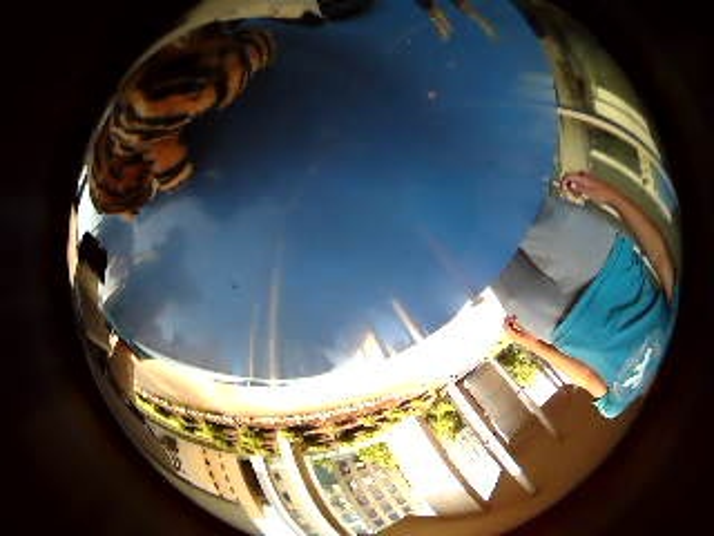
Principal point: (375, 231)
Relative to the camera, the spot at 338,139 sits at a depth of 4.1 inches.
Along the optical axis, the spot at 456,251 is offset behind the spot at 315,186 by 4.2 inches.
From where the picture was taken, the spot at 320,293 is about 6.5 inches away.
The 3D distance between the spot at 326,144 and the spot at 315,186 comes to 1.2 inches.
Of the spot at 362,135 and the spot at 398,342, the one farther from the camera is the spot at 398,342.
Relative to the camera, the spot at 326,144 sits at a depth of 4.0 inches.
